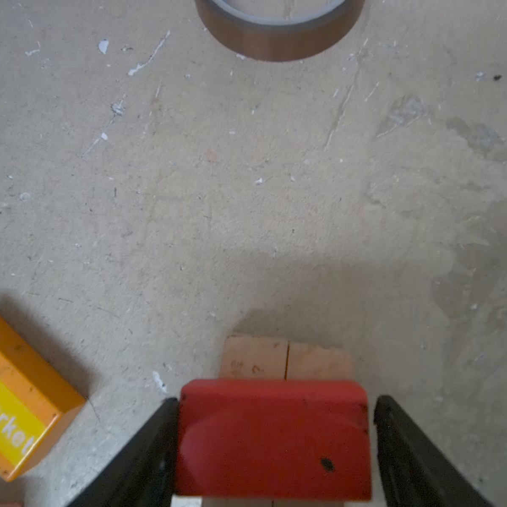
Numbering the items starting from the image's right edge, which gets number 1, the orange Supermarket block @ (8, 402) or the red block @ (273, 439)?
The red block
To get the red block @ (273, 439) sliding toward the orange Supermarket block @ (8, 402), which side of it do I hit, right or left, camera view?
Right
